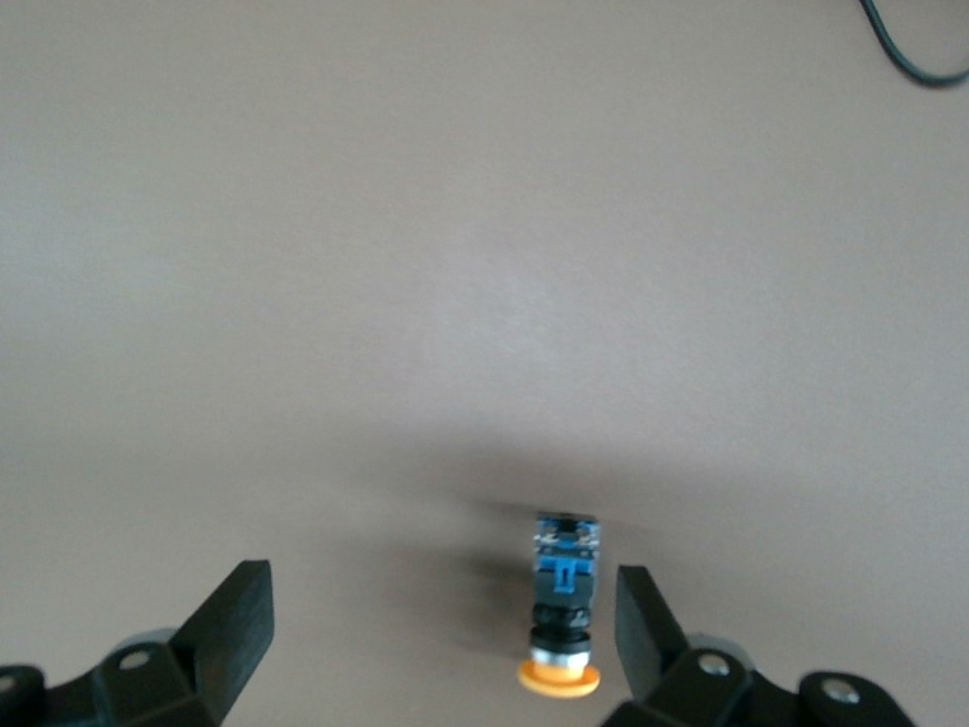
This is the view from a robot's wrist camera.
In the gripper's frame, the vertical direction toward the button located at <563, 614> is down.
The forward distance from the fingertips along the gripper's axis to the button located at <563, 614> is 9.8 centimetres.
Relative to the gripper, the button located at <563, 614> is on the right.
